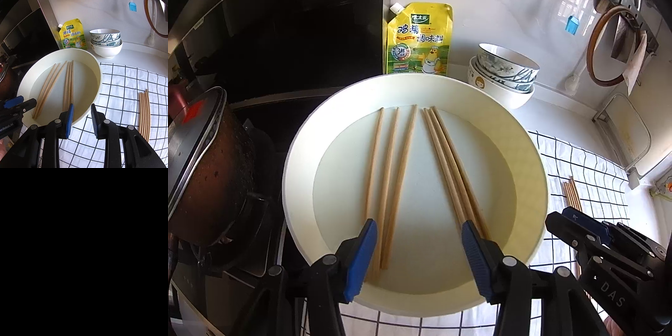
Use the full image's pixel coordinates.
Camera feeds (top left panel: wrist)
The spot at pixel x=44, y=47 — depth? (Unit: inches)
Its depth is about 13.7 inches.
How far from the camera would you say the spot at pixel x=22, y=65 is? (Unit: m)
It's roughly 0.496 metres from the lens.
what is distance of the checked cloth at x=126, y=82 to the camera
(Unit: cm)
Somewhere near 23.8 centimetres.
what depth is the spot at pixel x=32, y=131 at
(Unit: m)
About 0.055 metres from the camera.
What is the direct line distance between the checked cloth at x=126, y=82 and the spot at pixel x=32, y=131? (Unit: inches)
Roughly 10.6 inches.
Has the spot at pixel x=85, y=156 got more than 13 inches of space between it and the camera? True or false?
False.
